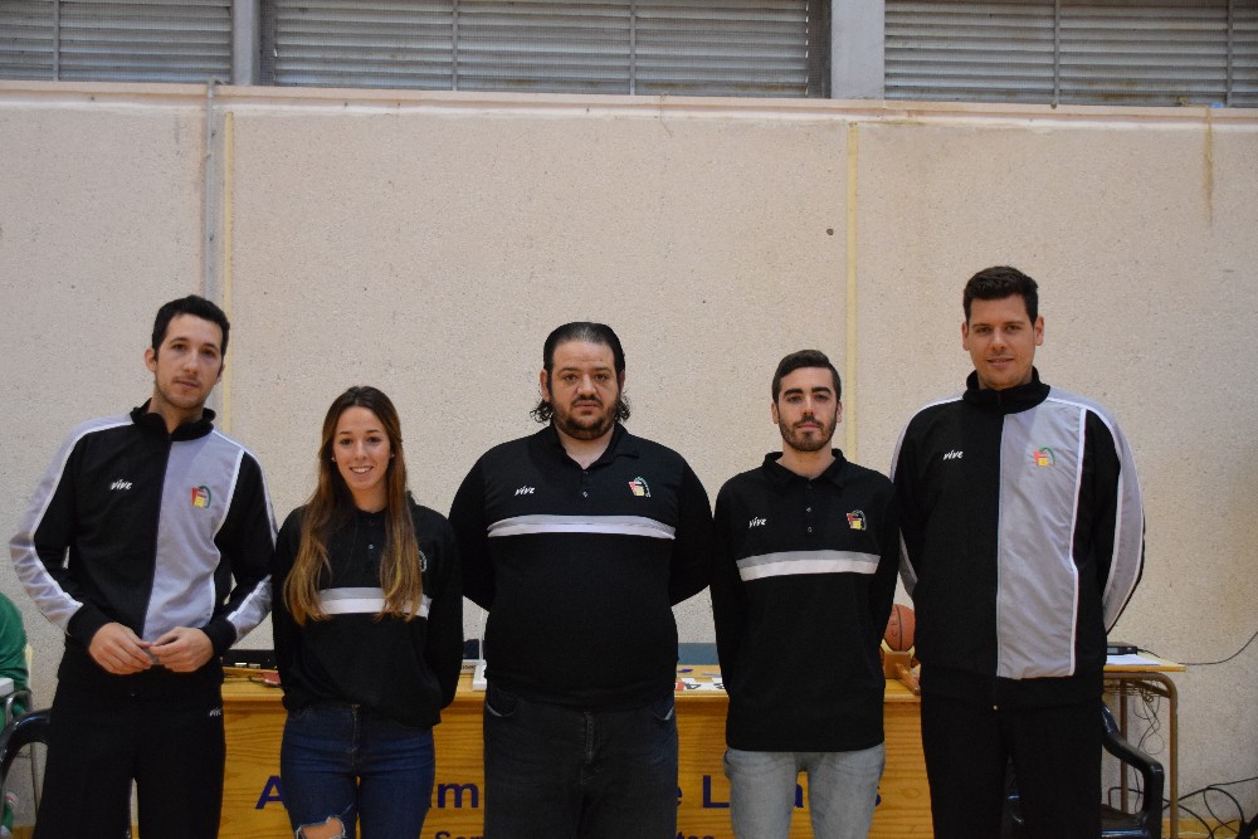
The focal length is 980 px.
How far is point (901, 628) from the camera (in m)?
3.66
